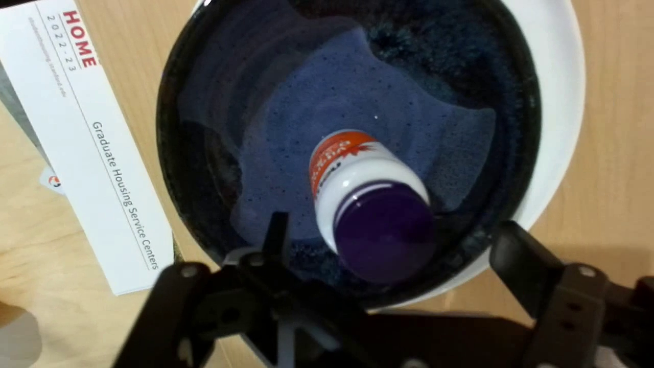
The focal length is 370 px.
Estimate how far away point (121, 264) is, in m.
0.303
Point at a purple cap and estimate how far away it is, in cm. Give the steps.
Position in the image: (384, 242)
Edges: (380, 181), (388, 282)
Apparent size = √((388 − 380)² + (282 − 181)²) = 101 px
True size ≈ 4.2 cm
Depth = focal length × true size ÷ apparent size = 370 × 4.2 ÷ 101 = 15.4 cm
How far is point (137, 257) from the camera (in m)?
0.303
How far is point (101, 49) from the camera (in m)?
0.220
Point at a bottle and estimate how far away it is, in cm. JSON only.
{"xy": [371, 198], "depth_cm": 14.7}
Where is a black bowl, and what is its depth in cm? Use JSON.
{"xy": [475, 55], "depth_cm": 20.7}
